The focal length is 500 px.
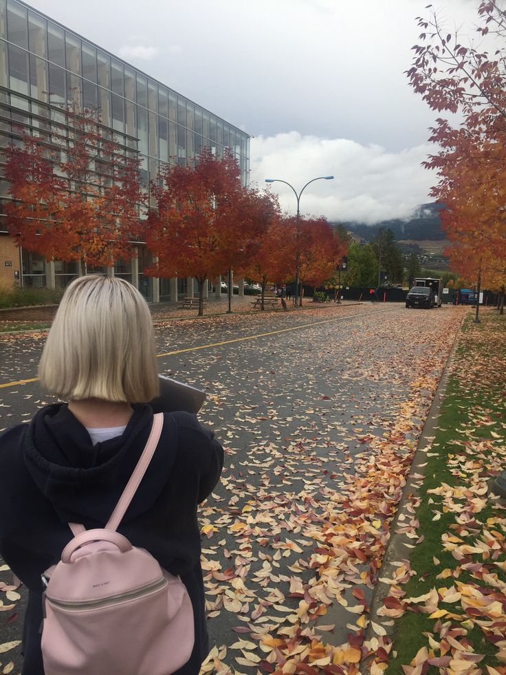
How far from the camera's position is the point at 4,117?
2569cm

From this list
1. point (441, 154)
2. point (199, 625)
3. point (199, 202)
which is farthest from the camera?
point (199, 202)

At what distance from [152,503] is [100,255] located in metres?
21.5

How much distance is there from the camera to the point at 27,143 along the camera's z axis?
19406 mm

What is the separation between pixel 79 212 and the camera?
63.9ft

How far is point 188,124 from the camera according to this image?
42781 mm

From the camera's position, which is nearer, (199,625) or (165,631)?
(165,631)

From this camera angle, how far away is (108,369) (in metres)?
1.51

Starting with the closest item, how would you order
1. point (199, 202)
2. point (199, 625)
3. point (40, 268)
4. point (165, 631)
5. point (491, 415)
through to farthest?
point (165, 631)
point (199, 625)
point (491, 415)
point (199, 202)
point (40, 268)

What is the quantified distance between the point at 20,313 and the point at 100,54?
839 inches

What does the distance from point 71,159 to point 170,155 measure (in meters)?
16.5

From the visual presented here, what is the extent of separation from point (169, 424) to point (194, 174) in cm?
2446

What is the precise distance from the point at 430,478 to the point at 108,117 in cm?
3438

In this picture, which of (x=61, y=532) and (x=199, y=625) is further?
(x=199, y=625)

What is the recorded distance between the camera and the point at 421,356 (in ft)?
48.9

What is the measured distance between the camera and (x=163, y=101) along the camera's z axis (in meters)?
39.2

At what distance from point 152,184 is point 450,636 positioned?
1037 inches

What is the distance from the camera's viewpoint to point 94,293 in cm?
157

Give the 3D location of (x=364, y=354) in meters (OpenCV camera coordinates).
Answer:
(3.33, 0.49, 14.82)

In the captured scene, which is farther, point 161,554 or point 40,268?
point 40,268

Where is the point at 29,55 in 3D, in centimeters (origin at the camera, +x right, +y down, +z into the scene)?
(-1234, -1559, 2747)

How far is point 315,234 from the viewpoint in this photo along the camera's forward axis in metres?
42.0

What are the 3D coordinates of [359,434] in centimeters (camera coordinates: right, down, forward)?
(153, 139, 712)
